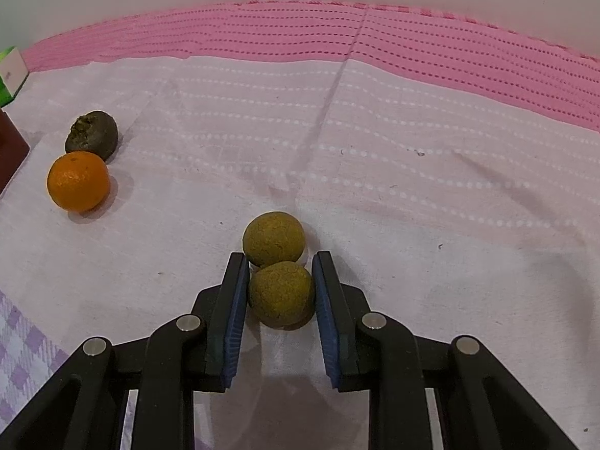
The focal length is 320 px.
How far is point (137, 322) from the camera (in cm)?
12.2
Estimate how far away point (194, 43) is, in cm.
30.2
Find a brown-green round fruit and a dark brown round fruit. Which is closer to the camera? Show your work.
Brown-green round fruit: pixel (275, 235), depth ≈ 11.9 cm
Dark brown round fruit: pixel (93, 134), depth ≈ 18.4 cm
Comparison: 11.9 < 18.4
Answer: brown-green round fruit
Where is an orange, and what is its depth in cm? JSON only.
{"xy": [79, 178], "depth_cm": 15.1}
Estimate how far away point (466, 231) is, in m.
0.134
